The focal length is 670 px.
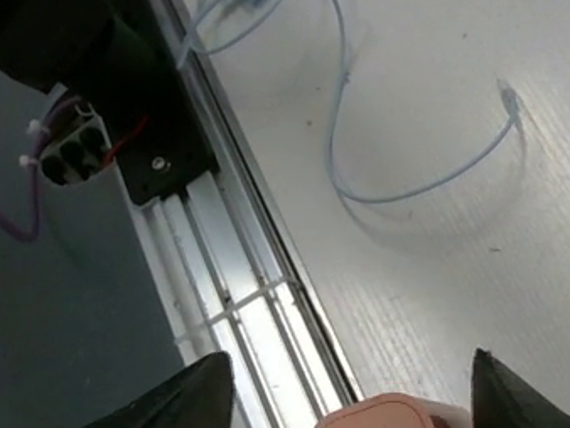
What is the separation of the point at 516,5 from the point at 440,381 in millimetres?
245

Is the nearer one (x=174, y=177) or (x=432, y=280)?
(x=432, y=280)

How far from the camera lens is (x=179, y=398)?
0.114 meters

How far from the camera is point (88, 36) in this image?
0.439 meters

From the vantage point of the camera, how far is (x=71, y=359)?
0.494 meters

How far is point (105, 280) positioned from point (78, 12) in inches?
7.30

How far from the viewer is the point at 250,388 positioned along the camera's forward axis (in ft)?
1.369

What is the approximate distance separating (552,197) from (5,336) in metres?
0.416

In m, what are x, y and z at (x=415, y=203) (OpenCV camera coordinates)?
(0.082, -0.007, 0.410)

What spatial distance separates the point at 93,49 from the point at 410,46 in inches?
8.28

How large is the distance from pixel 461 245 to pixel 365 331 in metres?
0.078

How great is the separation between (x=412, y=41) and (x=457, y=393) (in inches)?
9.31

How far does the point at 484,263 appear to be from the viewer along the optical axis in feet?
1.232

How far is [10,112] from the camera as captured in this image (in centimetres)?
62.0

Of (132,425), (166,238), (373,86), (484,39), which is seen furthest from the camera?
(166,238)

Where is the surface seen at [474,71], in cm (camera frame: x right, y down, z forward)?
(12.1, -9.1, 42.2)

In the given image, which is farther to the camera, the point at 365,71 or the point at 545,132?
the point at 365,71

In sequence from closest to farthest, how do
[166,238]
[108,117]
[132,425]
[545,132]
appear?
[132,425] → [545,132] → [166,238] → [108,117]

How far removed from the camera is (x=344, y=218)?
16.91 inches

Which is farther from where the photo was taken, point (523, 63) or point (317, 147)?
point (317, 147)

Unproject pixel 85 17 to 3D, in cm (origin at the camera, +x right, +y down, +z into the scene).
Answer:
(-11.8, -11.7, 43.0)

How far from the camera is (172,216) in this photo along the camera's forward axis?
0.493 m

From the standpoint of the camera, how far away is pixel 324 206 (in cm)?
44.0
